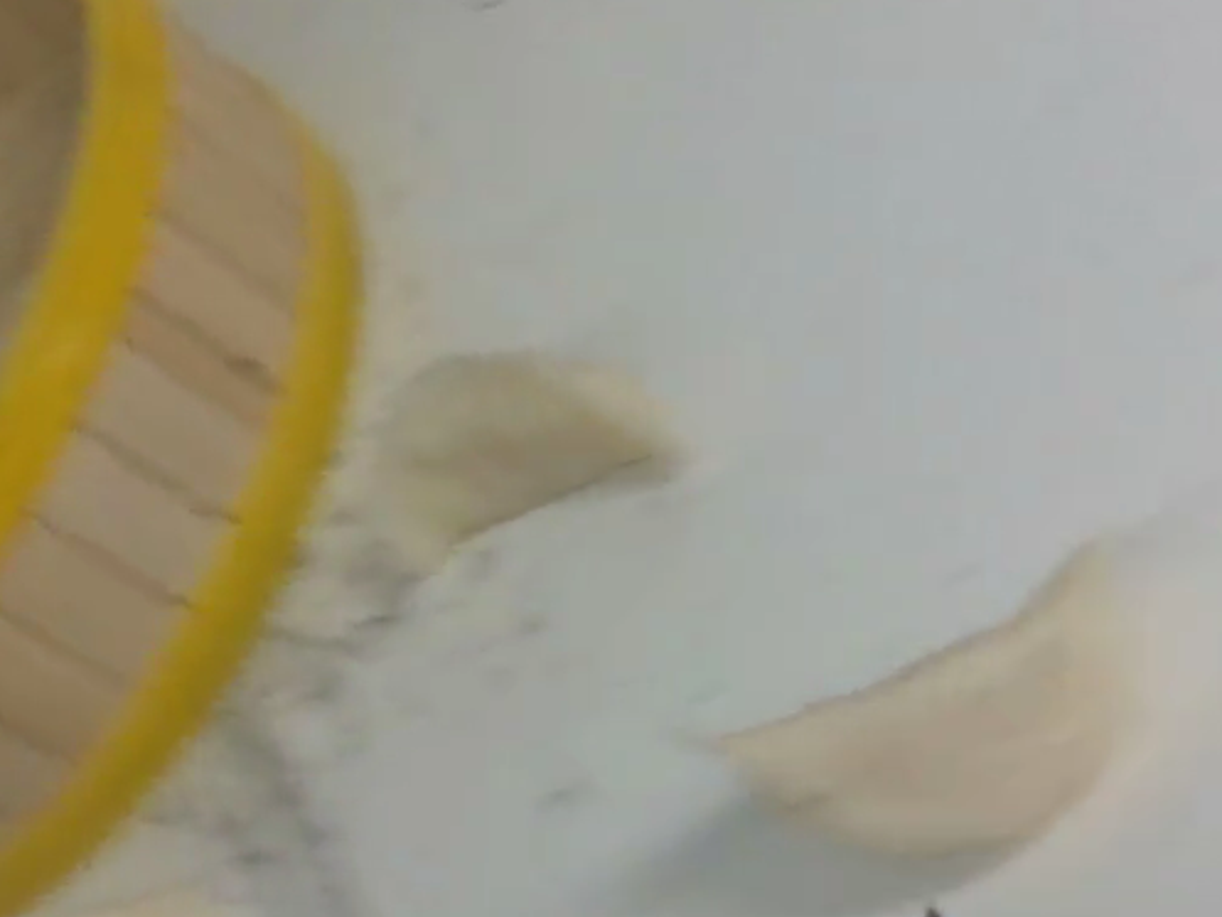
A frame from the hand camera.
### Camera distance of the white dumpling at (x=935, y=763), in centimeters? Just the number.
27.5

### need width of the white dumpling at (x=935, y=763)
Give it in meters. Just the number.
0.025

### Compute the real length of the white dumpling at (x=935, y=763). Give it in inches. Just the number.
1.8

